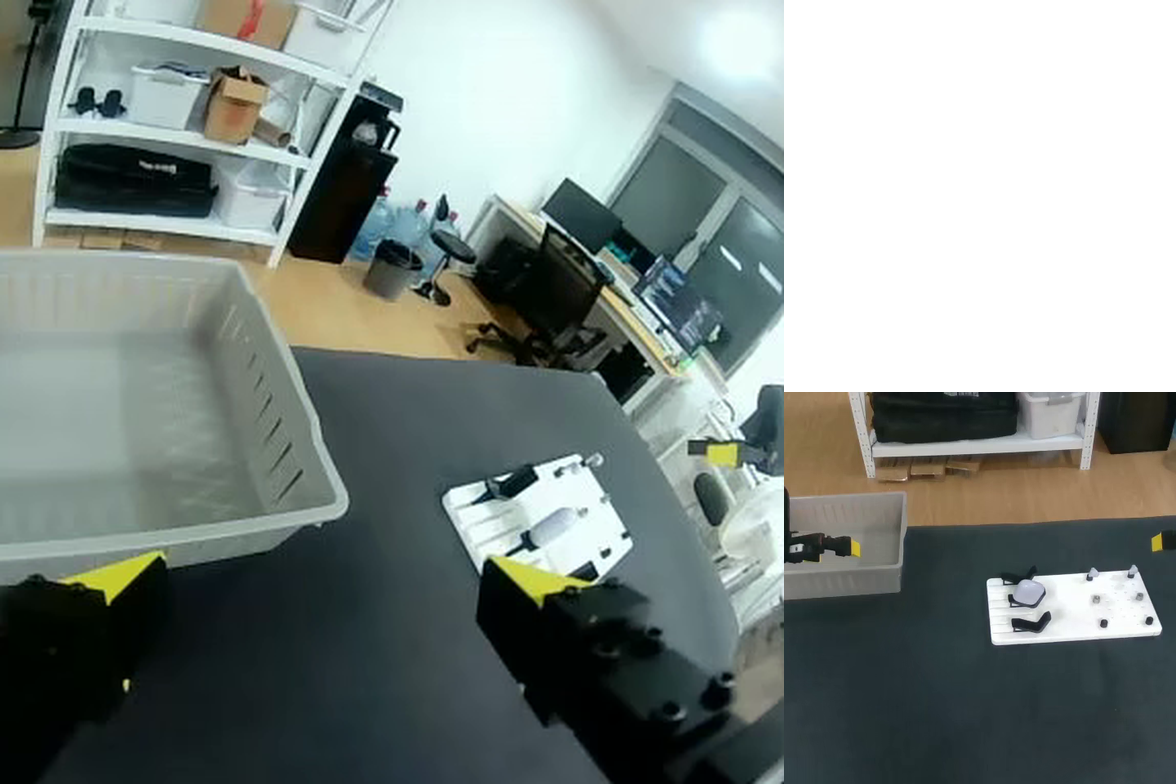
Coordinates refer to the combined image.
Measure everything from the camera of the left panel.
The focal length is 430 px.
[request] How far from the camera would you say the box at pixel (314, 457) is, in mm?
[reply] roughly 249 millimeters
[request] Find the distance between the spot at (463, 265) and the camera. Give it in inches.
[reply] roughly 127 inches
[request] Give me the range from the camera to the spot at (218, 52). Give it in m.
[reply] roughly 1.34 meters
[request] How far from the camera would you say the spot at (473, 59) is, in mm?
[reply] roughly 1917 millimeters
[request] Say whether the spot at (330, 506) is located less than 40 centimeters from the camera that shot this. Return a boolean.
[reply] true
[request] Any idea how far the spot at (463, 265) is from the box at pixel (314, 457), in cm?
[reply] roughly 320 centimeters
